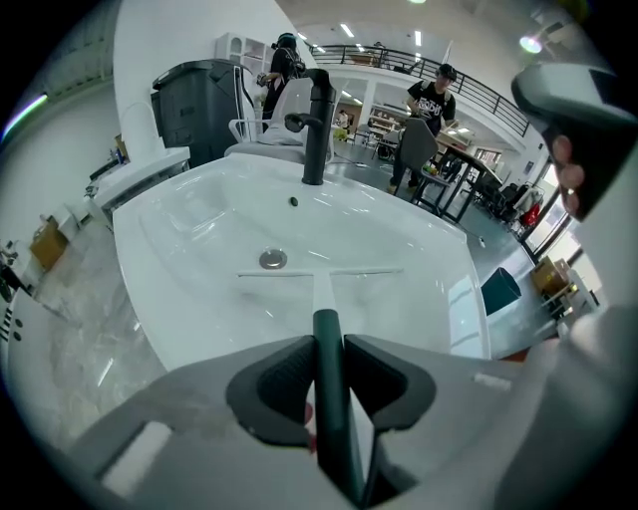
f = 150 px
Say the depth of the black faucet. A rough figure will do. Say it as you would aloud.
nineteen centimetres

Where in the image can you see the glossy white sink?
[189, 214]

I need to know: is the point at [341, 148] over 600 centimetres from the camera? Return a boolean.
false

